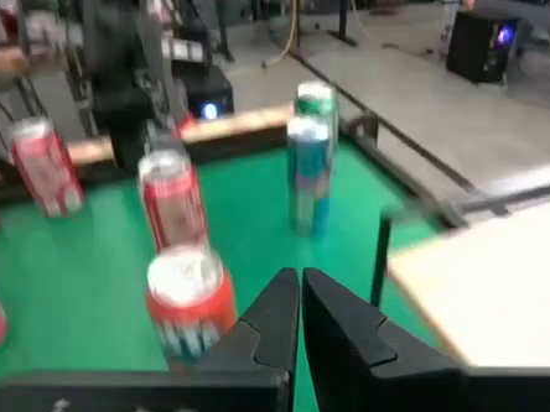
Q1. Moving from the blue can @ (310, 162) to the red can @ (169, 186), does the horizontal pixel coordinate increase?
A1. no

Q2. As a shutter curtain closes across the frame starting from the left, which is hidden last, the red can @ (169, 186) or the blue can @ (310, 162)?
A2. the blue can

